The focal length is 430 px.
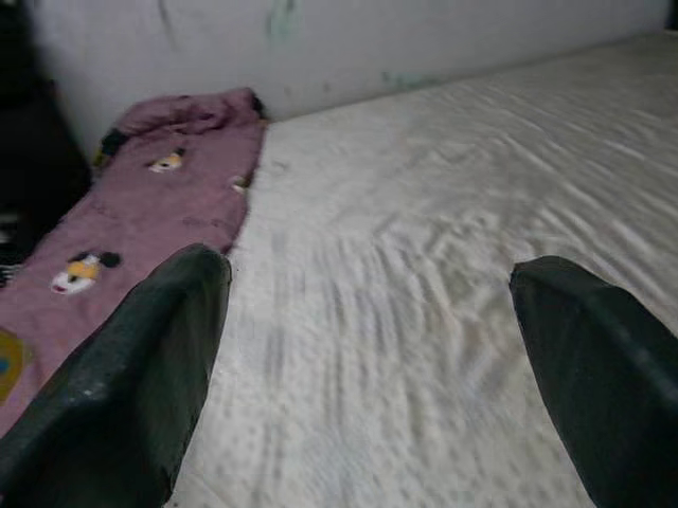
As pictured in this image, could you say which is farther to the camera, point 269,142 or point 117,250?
point 269,142

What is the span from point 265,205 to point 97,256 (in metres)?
0.321

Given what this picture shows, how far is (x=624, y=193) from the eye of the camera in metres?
0.652

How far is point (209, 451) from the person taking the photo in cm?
43.4

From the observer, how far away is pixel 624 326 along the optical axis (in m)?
0.067

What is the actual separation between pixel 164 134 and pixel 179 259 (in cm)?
131.5

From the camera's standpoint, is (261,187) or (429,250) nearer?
(429,250)

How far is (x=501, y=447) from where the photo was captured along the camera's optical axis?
0.374 metres

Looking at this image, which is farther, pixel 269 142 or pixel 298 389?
pixel 269 142

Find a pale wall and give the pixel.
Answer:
(350, 43)

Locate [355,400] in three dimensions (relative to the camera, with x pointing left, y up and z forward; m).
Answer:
(-0.017, -0.156, 0.445)

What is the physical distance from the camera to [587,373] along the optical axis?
7.4cm

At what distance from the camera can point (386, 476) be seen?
1.231 feet

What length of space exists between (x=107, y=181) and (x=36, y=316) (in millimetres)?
522

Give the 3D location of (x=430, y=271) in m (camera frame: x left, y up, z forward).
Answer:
(-0.125, -0.030, 0.590)

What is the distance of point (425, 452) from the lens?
1.264 ft

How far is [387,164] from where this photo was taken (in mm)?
909
